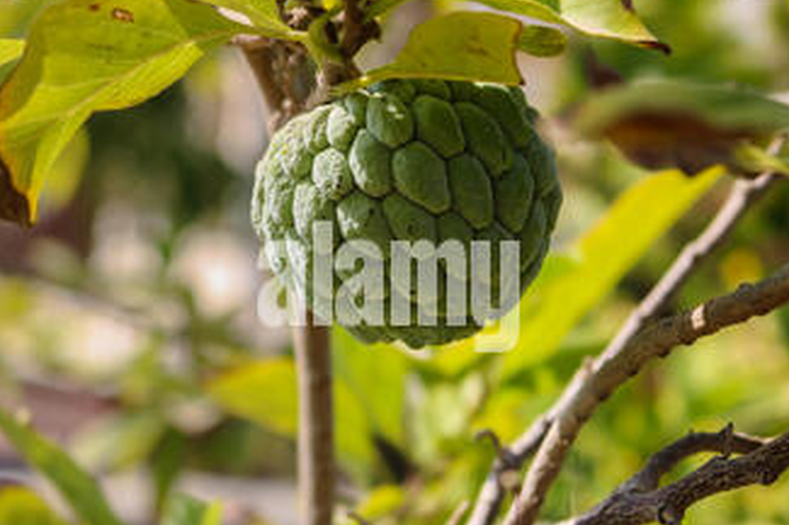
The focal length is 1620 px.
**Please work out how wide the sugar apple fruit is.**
About 0.074 m.

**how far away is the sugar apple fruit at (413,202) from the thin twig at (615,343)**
About 0.115 m.

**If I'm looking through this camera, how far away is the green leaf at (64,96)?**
About 0.375 m.

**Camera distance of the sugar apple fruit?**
About 0.387 m.

